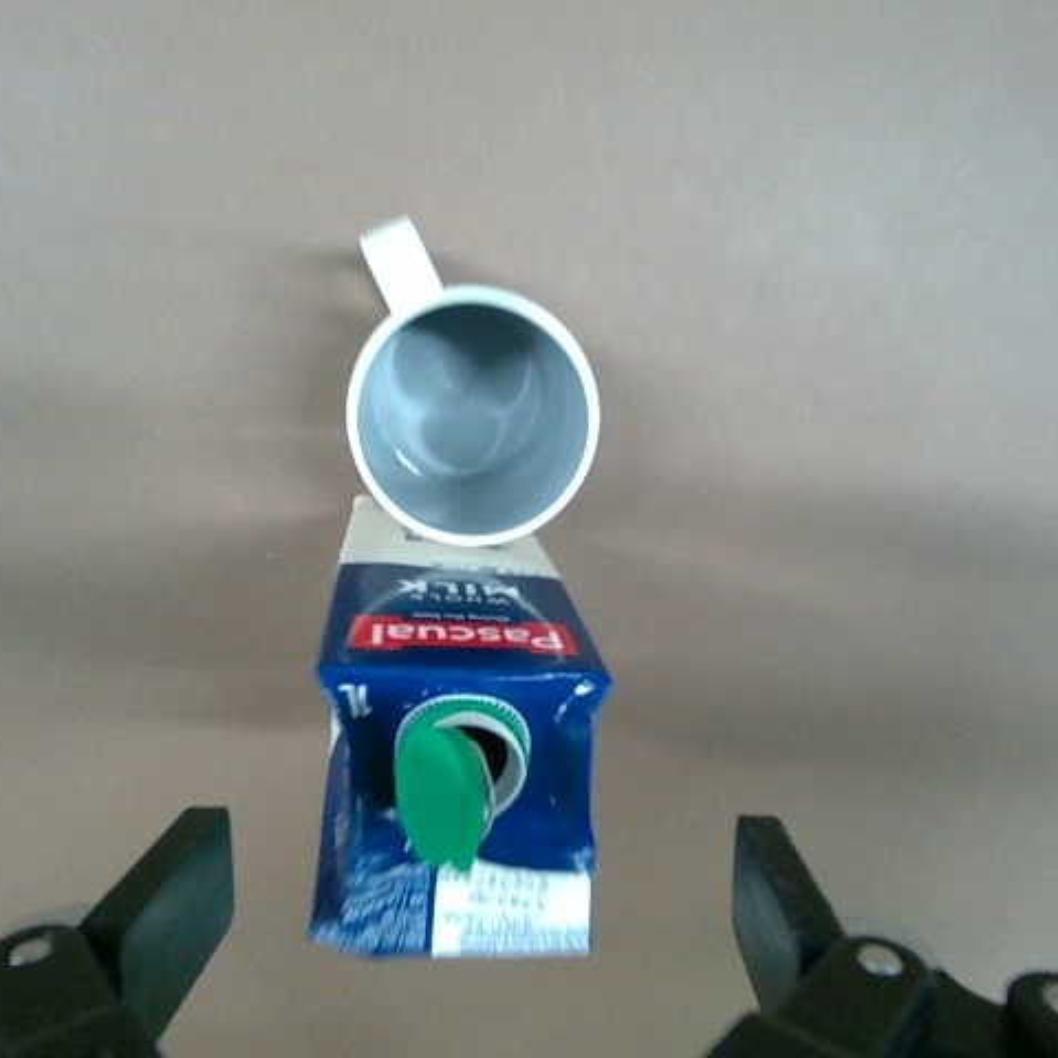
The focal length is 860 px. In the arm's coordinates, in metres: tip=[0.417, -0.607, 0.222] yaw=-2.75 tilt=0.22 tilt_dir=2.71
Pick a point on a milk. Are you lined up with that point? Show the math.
Milk: pixel (463, 772)
Spot straight below the gripper: (477, 818)
Offset right in the image: about -0.002 m
Offset up in the image: about 0.008 m
Image right, in the arm's axes = (cos(yaw), sin(yaw)) = (cos(-2.75), sin(-2.75)) = (-0.924, -0.382)
Image up, in the arm's axes = (-sin(yaw), cos(yaw)) = (0.382, -0.924)
Move = offset right * image right + offset up * image up = -0.002 * (-0.924, -0.382) + 0.008 * (0.382, -0.924) = (0.005, -0.007) m
New position = tip + move = (0.417, -0.607) + (0.005, -0.007) = (0.422, -0.614) m
Length of the move = sqrt(0.005^2 + (-0.007)^2) = 0.009 m
Lined up (within 0.02 m)? 0.009 < 0.02, so yes
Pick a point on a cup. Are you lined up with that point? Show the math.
Cup: pixel (472, 415)
Spot straight below the gripper: (477, 818)
Offset right in the image: about 0.018 m
Offset up in the image: about 0.062 m
Image right, in the arm's axes = (cos(yaw), sin(yaw)) = (cos(-2.75), sin(-2.75)) = (-0.924, -0.382)
Image up, in the arm's axes = (-sin(yaw), cos(yaw)) = (0.382, -0.924)
Move = offset right * image right + offset up * image up = 0.018 * (-0.924, -0.382) + 0.062 * (0.382, -0.924) = (0.007, -0.064) m
New position = tip + move = (0.417, -0.607) + (0.007, -0.064) = (0.424, -0.671) m
Length of the move = sqrt(0.007^2 + (-0.064)^2) = 0.064 m
Lined up (within 0.02 m)? 0.064 >= 0.02, so no
